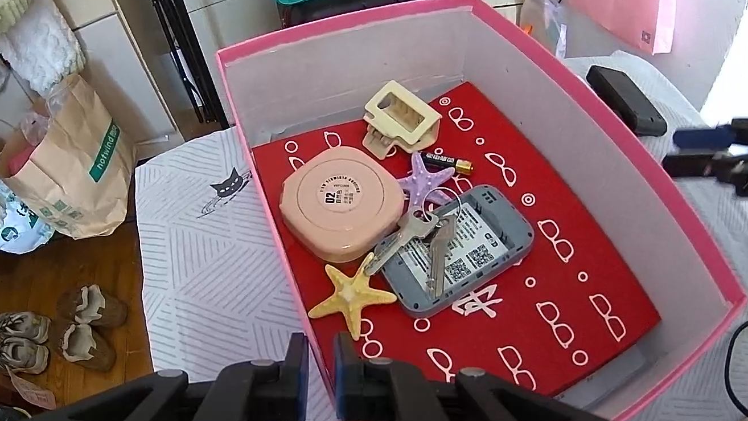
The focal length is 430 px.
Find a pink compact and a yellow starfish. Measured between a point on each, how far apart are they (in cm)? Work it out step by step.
Pink compact: pixel (342, 203), depth ≈ 27.1 cm
Yellow starfish: pixel (352, 295), depth ≈ 25.6 cm
Offset across the image ≈ 5.7 cm
Depth offset = 27.1 - 25.6 = 1.5 cm
Total distance = √(offset across the image² + depth offset²) = √(5.7² + 1.5²) = 5.9 cm
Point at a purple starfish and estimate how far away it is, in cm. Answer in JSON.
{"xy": [421, 183], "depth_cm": 29.4}
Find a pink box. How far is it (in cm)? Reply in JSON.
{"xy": [313, 74], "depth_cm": 29.8}
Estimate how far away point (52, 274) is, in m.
1.150
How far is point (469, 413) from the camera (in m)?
0.079
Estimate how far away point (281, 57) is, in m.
0.279
